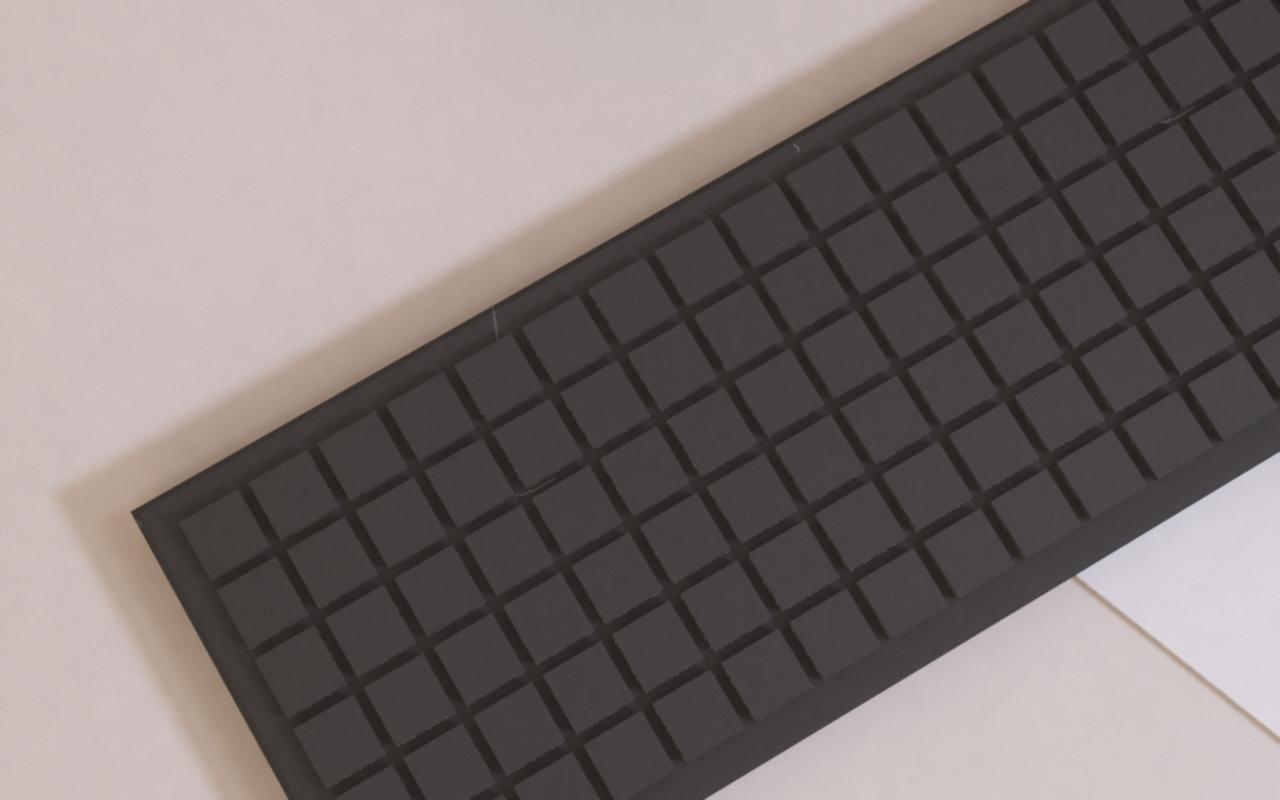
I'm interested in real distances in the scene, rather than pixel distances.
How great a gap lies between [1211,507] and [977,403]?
0.067 metres

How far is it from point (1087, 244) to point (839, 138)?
6.7 centimetres

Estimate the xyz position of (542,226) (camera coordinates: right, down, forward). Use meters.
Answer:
(-0.025, -0.045, 0.533)

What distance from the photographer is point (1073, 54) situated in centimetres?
52.3

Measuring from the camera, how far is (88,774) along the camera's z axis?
0.505 meters

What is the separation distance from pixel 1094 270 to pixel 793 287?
2.94 inches

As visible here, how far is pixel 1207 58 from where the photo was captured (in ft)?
1.715

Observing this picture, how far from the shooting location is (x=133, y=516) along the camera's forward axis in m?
0.503

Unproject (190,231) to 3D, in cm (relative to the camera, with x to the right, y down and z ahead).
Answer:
(-11.5, -4.3, 53.2)

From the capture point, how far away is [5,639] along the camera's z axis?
1.678 ft

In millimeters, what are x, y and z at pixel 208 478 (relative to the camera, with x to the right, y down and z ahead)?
(-105, 19, 503)

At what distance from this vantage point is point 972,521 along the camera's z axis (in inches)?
19.67

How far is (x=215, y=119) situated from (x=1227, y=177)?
10.18 inches

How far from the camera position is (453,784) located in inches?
19.16

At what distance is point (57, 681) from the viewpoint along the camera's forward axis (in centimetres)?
51.0

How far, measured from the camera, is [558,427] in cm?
50.3

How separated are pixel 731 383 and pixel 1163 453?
106 mm

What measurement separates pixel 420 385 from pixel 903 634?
0.431 ft
